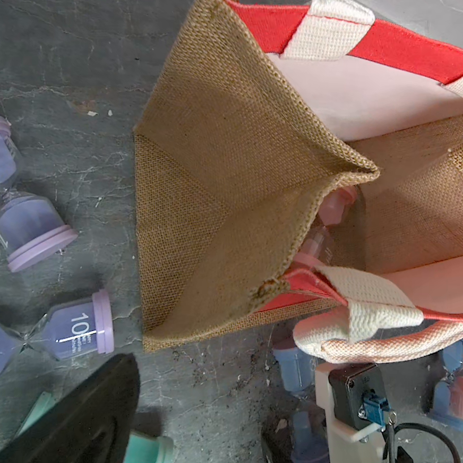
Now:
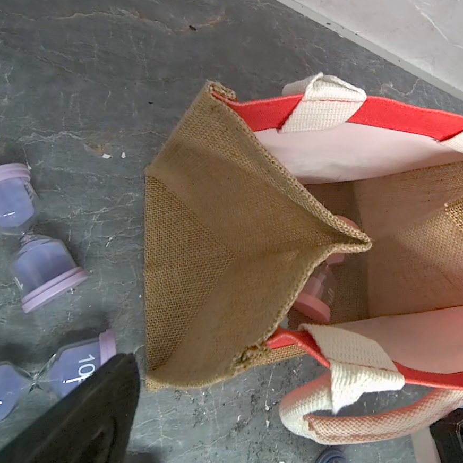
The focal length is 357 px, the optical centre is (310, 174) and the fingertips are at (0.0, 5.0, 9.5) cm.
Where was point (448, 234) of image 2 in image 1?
[451, 181]
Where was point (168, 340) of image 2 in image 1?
[165, 300]
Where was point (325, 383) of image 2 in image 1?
[342, 318]
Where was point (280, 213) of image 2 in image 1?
[279, 152]
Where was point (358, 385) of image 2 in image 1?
[377, 323]
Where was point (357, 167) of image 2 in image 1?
[355, 122]
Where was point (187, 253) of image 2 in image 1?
[180, 210]
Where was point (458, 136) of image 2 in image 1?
out of view
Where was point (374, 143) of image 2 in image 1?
[376, 88]
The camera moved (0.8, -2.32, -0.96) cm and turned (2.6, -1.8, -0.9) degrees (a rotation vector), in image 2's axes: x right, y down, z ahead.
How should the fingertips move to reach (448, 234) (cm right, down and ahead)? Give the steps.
Same point in image 1: (451, 181)
Lens distortion: small, but non-square pixels can throw off triangulation
Depth by eye ≈ 26.4 cm
Right of the camera ≈ 10.2 cm
Down from the camera ≈ 4.2 cm
From the fingertips = (right, down, depth) − fingertips = (10.2, 4.2, 26.4) − (0.0, 5.0, 9.5) = (10.2, -0.8, 16.9) cm
Between the fingers? no
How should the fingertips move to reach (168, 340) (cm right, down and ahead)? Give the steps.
Same point in image 1: (165, 300)
Lens distortion: small, but non-square pixels can throw off triangulation
Depth by eye ≈ 30.3 cm
Right of the camera ≈ -12.1 cm
Down from the camera ≈ 13.2 cm
From the fingertips = (right, down, depth) − fingertips = (-12.1, 13.2, 30.3) − (0.0, 5.0, 9.5) = (-12.1, 8.2, 20.8) cm
Between the fingers? no
